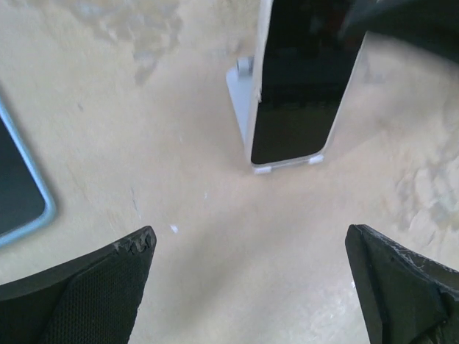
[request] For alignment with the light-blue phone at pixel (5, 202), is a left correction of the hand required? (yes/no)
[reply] yes
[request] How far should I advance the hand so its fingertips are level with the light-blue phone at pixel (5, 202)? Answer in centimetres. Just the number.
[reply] 6.1
